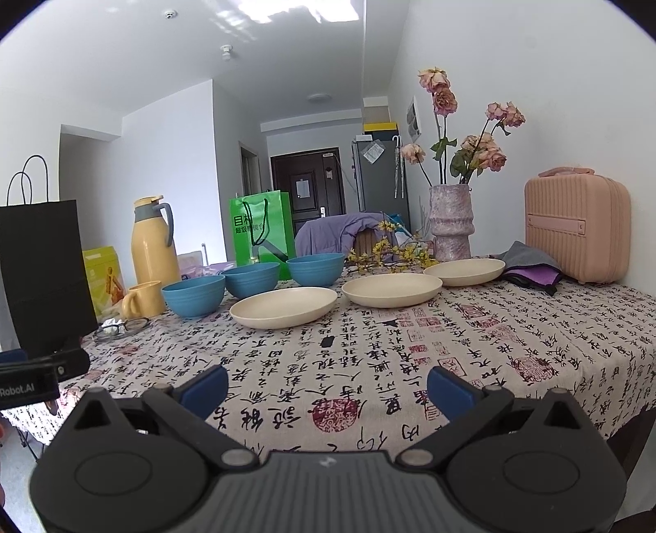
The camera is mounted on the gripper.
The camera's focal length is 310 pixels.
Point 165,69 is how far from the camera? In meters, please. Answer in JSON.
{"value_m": 2.06}
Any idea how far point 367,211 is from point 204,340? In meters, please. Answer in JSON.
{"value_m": 3.08}
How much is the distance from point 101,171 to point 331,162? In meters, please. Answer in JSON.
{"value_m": 3.60}
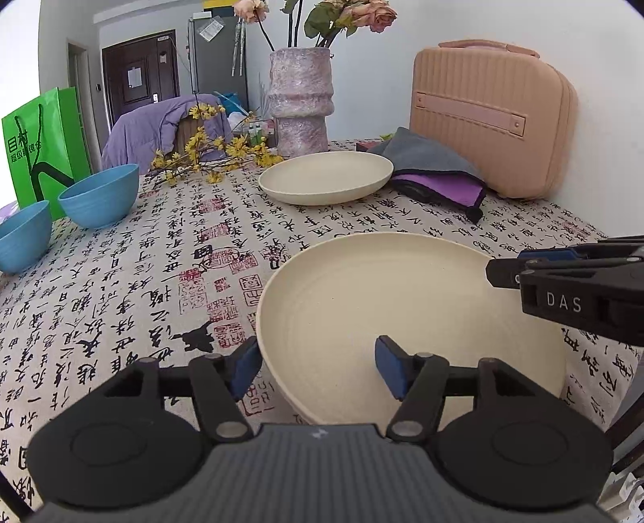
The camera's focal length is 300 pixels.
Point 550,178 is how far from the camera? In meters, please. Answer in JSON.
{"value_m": 0.35}
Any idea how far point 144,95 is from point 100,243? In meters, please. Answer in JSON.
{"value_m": 4.61}
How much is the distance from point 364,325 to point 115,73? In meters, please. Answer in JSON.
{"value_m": 5.07}
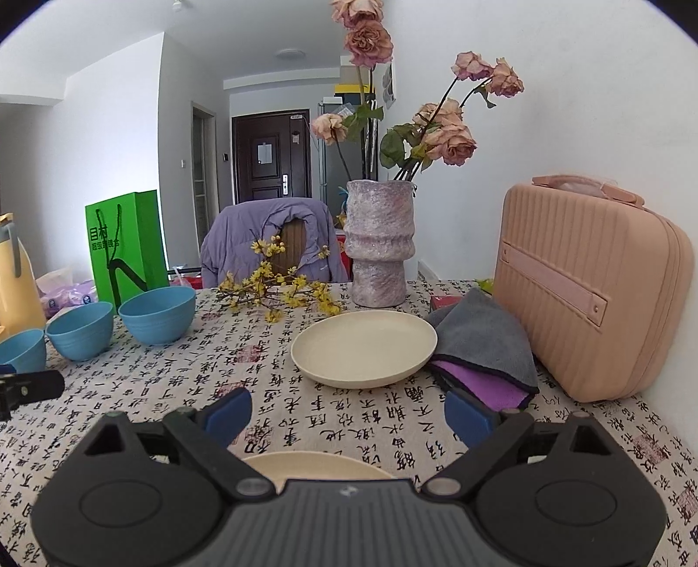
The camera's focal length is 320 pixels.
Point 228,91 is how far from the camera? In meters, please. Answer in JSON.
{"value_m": 3.69}
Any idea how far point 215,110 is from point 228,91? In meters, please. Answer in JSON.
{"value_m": 0.64}
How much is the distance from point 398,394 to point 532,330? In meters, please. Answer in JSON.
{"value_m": 0.21}
